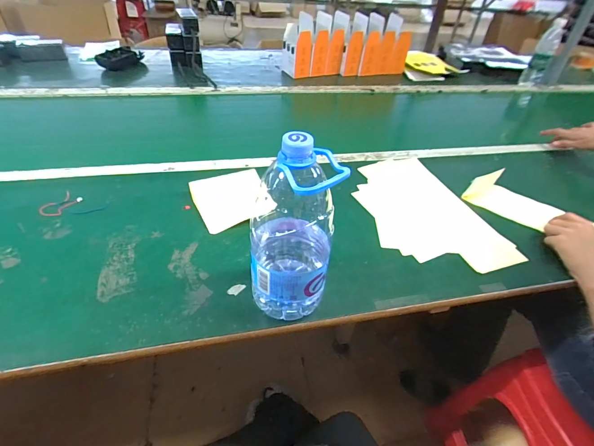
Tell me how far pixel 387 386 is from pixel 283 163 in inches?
47.37

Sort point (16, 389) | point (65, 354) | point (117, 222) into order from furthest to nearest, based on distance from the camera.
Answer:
point (16, 389) → point (117, 222) → point (65, 354)

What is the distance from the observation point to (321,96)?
50.77 inches

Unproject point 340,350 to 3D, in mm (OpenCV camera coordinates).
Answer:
(169, 498, 1297)

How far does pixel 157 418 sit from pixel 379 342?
81.1 cm

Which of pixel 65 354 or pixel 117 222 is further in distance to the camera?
pixel 117 222

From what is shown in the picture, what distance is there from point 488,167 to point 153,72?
1.15m

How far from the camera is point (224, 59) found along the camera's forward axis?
1.29 m

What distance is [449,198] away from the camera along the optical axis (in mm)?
744

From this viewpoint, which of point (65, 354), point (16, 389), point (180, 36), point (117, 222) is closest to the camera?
point (65, 354)

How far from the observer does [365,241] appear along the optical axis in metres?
0.60

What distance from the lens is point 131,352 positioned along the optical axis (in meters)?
0.41

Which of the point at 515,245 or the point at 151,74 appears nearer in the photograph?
the point at 515,245

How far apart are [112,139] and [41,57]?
1.086ft

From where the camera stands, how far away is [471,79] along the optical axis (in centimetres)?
137.2

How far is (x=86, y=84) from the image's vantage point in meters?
1.02

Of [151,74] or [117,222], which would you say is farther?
[151,74]

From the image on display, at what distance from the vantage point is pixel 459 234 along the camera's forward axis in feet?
2.48

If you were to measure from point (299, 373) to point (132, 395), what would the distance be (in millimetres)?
573

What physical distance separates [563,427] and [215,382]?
0.97 metres

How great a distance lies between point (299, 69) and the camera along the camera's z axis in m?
1.17

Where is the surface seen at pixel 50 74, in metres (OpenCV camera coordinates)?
(-0.862, -0.520, 1.166)

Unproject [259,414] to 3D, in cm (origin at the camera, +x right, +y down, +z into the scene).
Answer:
(-11.2, 56.4, 98.3)
